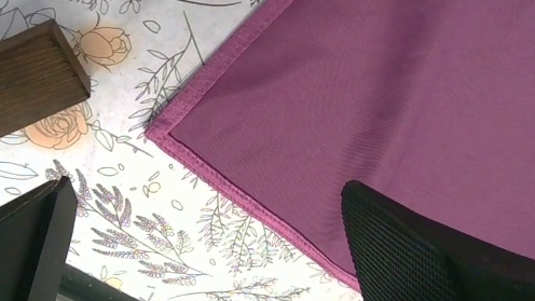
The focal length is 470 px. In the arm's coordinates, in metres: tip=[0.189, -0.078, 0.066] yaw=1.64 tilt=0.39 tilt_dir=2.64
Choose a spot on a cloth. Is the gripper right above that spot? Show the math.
Cloth: pixel (441, 72)
Going straight down, the gripper lands at: (177, 100)
Error right in the picture ≈ 0.127 m
Error up in the picture ≈ -0.001 m
Picture right, in the arm's axes = (cos(yaw), sin(yaw)) = (cos(1.64), sin(1.64)) = (-0.069, 0.998)
Picture up, in the arm's axes = (-sin(yaw), cos(yaw)) = (-0.998, -0.069)
Move = error right · picture right + error up · picture up = 0.127 · (-0.069, 0.998) + (-0.001) · (-0.998, -0.069) = (-0.008, 0.127) m
New position = tip + move = (0.189, -0.078) + (-0.008, 0.127) = (0.181, 0.049) m
Length of the move = √((-0.008)² + 0.127²) = 0.127 m
Lined up (within 0.02 m)? 0.127 ≥ 0.02, so no
